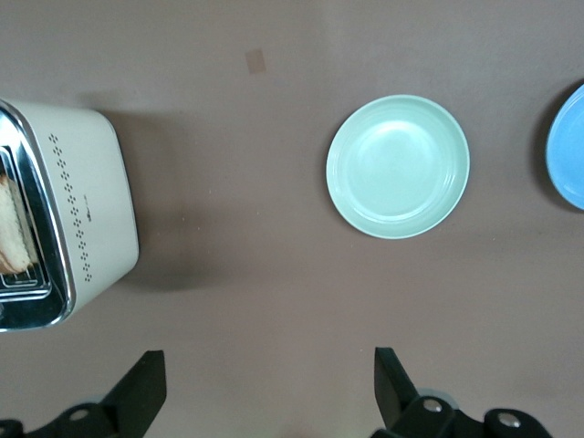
horizontal and vertical end effector correction for the toaster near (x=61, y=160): Left: 0.242 metres, then up: 0.111 metres.
jaw tip to the mint-green plate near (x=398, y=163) distance: 0.406 metres.
